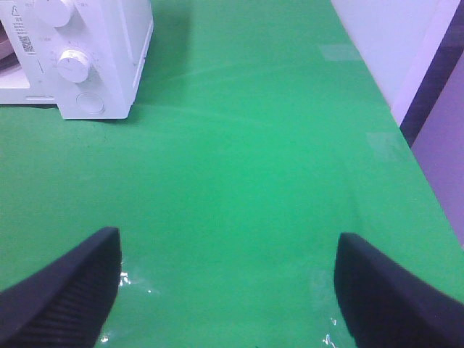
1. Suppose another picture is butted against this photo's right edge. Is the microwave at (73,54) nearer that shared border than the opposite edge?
No
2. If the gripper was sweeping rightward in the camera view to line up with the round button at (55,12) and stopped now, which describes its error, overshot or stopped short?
Overshot
